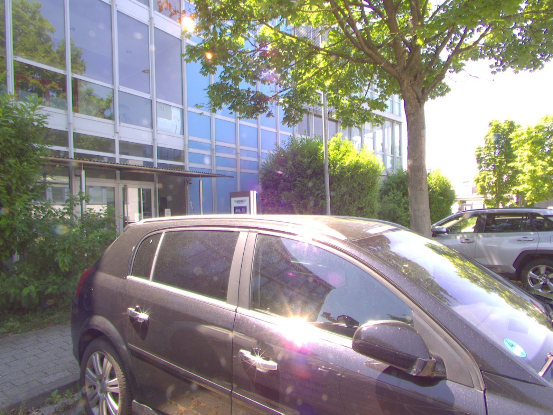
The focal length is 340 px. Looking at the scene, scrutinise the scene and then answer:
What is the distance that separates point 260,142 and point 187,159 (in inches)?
147

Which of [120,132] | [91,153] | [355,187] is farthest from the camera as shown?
[355,187]

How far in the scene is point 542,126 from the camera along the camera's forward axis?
19584 millimetres

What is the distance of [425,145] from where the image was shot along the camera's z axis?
5.12 m

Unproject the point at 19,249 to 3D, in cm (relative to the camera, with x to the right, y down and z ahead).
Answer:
(-362, 57, 484)

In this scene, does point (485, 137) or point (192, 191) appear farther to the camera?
point (485, 137)

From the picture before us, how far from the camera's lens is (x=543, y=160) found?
20.1m

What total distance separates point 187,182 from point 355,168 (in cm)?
575

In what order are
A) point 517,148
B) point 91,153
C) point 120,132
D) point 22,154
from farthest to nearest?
point 517,148 > point 120,132 > point 91,153 > point 22,154

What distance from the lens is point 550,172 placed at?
1943 centimetres

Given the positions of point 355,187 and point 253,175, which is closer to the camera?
point 355,187

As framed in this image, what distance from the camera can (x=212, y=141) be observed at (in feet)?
41.2

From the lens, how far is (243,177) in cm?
1366

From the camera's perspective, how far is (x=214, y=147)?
41.1 feet

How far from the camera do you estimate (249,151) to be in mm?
13939

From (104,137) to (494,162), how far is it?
26.6 m

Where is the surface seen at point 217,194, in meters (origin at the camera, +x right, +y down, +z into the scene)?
(-2.20, -0.48, 12.63)

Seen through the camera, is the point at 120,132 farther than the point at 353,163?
No

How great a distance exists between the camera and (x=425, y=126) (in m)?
5.12

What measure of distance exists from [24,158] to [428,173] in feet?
18.9

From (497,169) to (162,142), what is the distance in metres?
24.4

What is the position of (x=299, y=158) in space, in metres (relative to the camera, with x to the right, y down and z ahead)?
(0.77, -1.54, 11.19)

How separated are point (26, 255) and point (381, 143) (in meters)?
20.9
